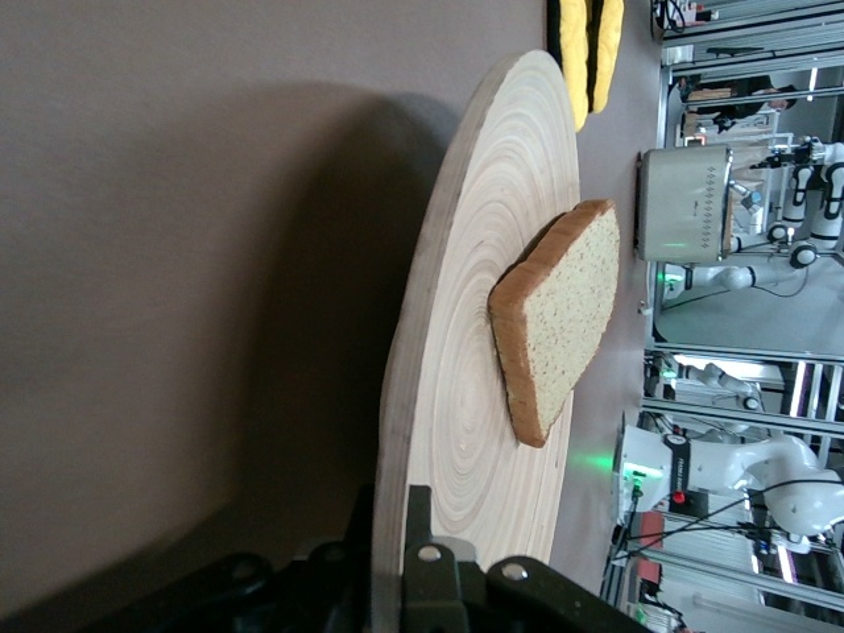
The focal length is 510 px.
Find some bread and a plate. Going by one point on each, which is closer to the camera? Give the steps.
Bread: at (559, 317), depth ~ 28.4 cm
Plate: at (475, 331), depth ~ 24.1 cm
Comparison: 24.1 < 28.4
Closer to the camera: plate
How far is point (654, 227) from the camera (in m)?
1.10
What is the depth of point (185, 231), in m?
0.12
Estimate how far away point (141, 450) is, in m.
0.11
